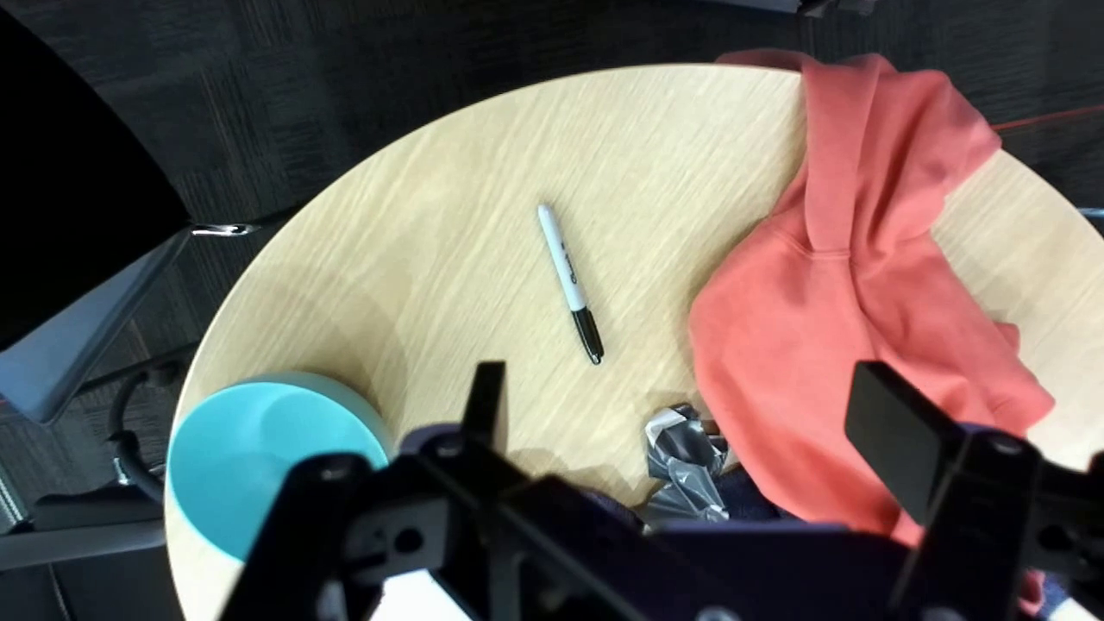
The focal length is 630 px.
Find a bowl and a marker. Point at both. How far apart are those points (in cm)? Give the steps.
Bowl: at (285, 417), depth ≈ 52.9 cm
Marker: at (576, 303), depth ≈ 48.7 cm
Difference in the image plane ≈ 26.0 cm
Depth difference = 52.9 − 48.7 = 4.2 cm
Total distance = √(difference in the image plane² + depth difference²) = √(26.0² + 4.2²) = 26.3 cm
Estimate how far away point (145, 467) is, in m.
0.872
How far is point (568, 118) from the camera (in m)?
0.452
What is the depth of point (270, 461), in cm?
54.4
